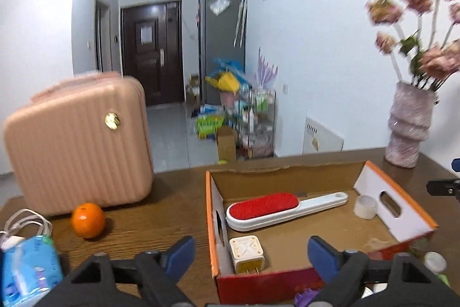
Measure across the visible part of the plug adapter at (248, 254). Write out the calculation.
Actual size ≈ 4.1 cm
Opposite edges: (231, 257), (263, 252)
Size in the image = √((263 - 231)² + (257 - 252)²) = 32 px
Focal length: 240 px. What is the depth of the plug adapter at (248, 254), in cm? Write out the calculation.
Depth = focal length × actual size / size in the image = 240 × 4.1 / 32 = 30.7 cm
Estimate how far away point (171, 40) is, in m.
3.615
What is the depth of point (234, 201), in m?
0.432
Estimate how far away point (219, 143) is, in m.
2.070
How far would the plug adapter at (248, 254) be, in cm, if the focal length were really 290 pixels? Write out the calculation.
Depth = focal length × actual size / size in the image = 290 × 4.1 / 32 = 37.2 cm
